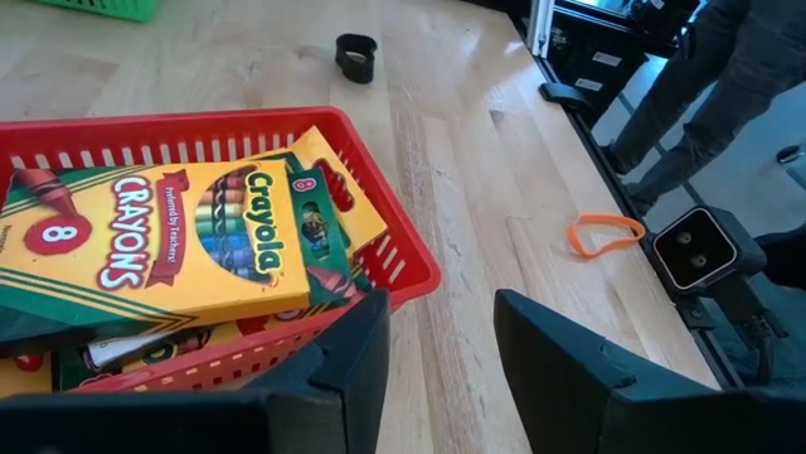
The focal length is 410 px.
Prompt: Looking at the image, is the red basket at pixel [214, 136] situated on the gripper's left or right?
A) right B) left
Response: B) left

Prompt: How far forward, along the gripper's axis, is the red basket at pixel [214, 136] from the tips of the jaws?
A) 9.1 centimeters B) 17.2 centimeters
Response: A) 9.1 centimeters

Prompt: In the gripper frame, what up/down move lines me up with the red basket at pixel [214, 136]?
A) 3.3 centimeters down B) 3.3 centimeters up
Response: B) 3.3 centimeters up

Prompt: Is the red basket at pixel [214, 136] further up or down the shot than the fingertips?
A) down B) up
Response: B) up

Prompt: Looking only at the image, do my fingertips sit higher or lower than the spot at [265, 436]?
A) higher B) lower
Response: A) higher

